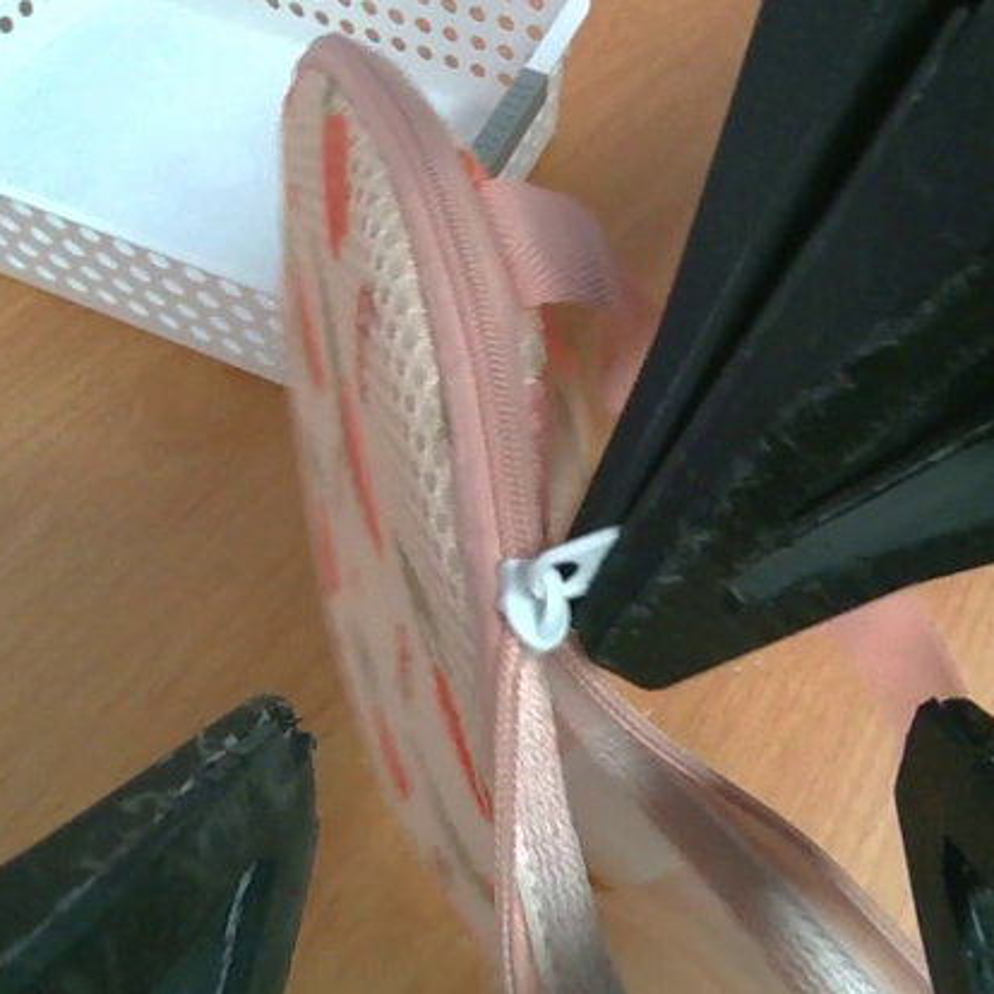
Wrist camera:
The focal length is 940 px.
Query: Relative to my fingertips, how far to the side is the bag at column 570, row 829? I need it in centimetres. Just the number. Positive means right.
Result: -0.4
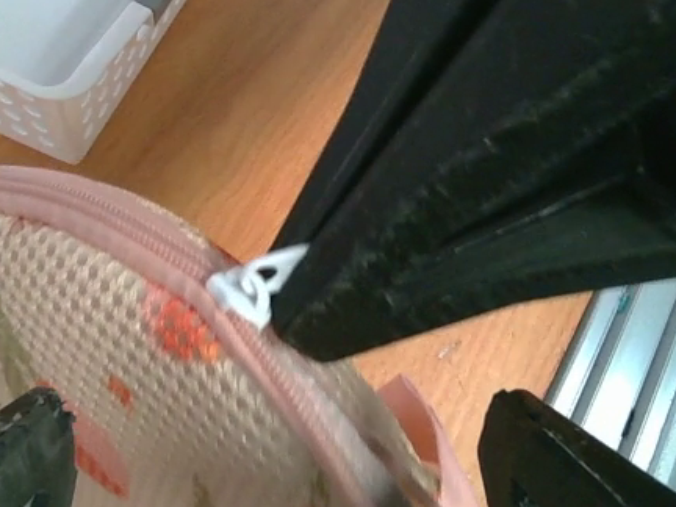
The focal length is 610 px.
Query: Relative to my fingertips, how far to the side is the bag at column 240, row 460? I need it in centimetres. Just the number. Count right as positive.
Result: -0.6
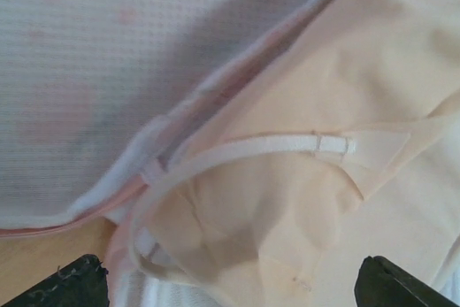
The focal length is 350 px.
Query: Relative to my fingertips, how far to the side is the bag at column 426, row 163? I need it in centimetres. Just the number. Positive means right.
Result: +8.1
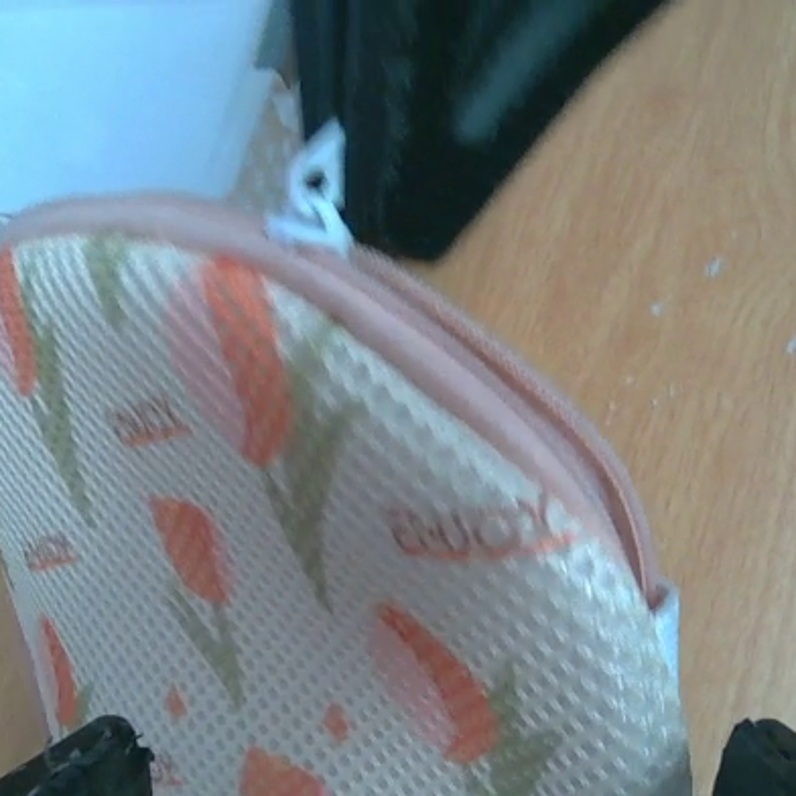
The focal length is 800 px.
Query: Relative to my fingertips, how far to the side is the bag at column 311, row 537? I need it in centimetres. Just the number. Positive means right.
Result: -1.7
